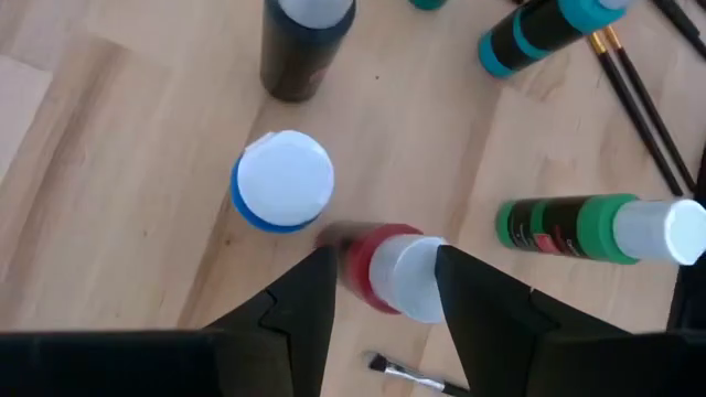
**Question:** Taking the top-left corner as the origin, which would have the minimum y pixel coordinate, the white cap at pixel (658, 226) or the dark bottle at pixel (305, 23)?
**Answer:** the dark bottle

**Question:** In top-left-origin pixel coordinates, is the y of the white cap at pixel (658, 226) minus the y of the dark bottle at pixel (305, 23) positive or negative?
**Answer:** positive

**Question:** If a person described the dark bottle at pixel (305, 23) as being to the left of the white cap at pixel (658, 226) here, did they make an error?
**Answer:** no

